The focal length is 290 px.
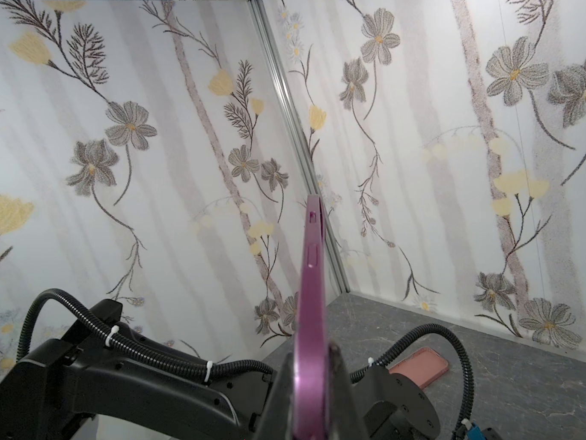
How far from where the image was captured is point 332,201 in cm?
96.9

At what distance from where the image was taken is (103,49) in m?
0.687

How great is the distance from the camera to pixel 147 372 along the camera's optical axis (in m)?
0.286

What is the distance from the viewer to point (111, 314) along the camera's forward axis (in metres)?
0.326

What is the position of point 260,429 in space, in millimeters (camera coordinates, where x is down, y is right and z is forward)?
(43, -7, 67)

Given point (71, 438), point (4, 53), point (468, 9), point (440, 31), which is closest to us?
point (71, 438)

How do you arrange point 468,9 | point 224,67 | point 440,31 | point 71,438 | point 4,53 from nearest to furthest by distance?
point 71,438
point 468,9
point 440,31
point 4,53
point 224,67

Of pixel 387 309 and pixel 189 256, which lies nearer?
pixel 189 256

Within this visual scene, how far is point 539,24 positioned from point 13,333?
3.575 feet

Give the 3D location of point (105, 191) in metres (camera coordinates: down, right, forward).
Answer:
(-0.064, -0.428, 0.698)

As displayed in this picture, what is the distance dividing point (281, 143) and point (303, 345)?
906mm

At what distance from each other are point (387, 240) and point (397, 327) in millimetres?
224

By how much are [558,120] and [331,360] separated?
0.605m

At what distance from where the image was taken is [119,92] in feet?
2.318

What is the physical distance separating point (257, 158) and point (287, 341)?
1.746ft

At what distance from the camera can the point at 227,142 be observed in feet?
2.785

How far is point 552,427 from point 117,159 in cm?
96.3

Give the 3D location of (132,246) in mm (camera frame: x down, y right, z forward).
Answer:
(56, -381, 728)

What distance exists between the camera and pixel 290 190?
3.155 ft

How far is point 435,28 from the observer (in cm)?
54.7

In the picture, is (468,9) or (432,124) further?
(432,124)

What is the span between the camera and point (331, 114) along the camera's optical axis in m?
0.833

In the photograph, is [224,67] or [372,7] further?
[224,67]
